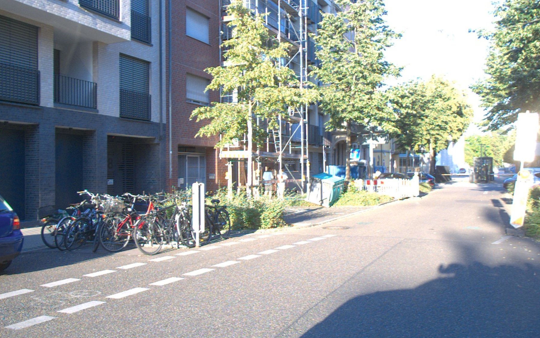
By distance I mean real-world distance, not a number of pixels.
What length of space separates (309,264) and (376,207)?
1440 cm

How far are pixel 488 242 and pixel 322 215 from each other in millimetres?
7519

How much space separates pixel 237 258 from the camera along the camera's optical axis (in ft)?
29.3

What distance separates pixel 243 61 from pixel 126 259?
7.06m

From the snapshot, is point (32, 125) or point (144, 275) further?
point (32, 125)

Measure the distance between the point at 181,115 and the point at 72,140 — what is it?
18.1 ft

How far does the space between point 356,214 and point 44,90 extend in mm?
11246

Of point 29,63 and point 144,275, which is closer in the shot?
point 144,275

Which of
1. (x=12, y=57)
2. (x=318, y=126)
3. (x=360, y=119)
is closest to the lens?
(x=12, y=57)

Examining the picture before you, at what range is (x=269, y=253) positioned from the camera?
9390 mm

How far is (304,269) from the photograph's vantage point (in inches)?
300

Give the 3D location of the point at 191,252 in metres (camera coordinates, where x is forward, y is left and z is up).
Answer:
(9.72, 1.55, -1.58)

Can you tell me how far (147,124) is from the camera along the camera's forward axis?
18852 mm

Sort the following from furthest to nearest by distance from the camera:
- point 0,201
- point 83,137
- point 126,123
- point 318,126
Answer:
point 318,126
point 126,123
point 83,137
point 0,201

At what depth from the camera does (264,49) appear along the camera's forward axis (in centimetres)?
1519

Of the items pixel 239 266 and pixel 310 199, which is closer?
pixel 239 266

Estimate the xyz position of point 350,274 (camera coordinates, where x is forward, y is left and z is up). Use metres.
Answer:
(7.17, -1.17, -1.47)

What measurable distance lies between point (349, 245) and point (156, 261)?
382 cm

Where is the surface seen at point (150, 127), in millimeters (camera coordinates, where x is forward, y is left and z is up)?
(18995, 4631, 1519)

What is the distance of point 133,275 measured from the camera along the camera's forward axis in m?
7.76

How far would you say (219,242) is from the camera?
1132cm

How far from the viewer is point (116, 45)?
17214 millimetres

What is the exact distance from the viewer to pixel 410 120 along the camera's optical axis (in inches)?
1520
